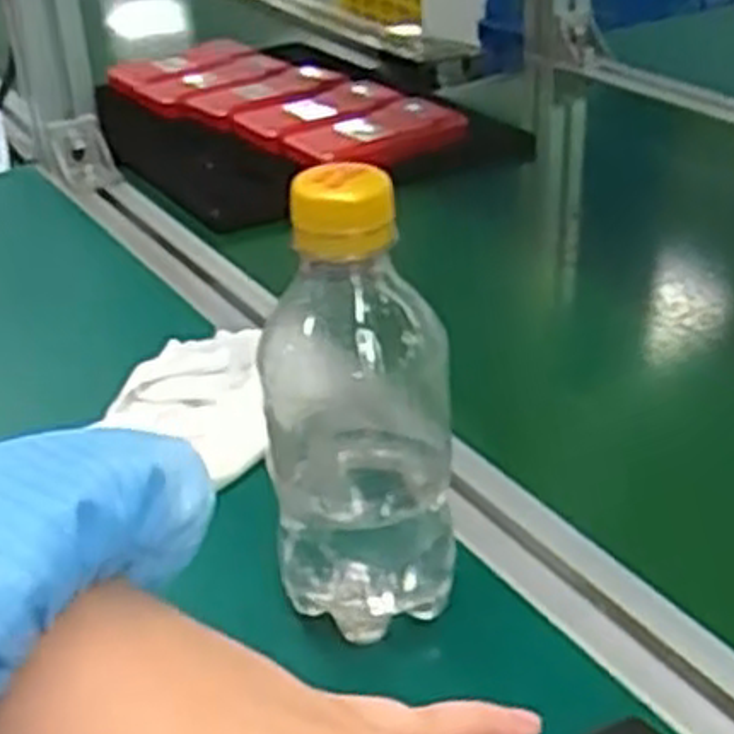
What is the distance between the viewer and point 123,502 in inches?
10.03

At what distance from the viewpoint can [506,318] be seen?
1.300 meters

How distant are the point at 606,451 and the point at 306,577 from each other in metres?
0.945

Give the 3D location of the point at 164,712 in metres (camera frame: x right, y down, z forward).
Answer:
(-0.044, 0.076, 0.258)

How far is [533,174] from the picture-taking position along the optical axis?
1148mm

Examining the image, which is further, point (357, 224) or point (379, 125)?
point (379, 125)

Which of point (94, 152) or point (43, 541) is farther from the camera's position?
point (94, 152)

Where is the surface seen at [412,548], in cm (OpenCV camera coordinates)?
(1.5, 6.2, 40.3)

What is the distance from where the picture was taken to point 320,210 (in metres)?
0.350

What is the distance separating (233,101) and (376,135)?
169mm

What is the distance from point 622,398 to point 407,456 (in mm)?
868

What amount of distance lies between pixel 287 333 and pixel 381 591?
97 mm

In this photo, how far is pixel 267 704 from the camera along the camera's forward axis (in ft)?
0.886

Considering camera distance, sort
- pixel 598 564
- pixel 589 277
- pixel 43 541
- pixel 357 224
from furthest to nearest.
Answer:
pixel 589 277, pixel 598 564, pixel 357 224, pixel 43 541

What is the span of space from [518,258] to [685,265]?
0.176 m

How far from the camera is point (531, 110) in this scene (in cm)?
112.3

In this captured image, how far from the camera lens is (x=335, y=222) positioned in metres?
0.351

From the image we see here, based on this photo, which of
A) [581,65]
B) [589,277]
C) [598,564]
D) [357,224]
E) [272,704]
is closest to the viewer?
[272,704]

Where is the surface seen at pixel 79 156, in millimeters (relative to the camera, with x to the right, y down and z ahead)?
(-205, -150, 853)

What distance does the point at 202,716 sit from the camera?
260 mm

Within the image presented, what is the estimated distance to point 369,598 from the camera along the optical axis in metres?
0.408

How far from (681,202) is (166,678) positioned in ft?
3.103

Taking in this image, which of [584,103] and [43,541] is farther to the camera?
[584,103]
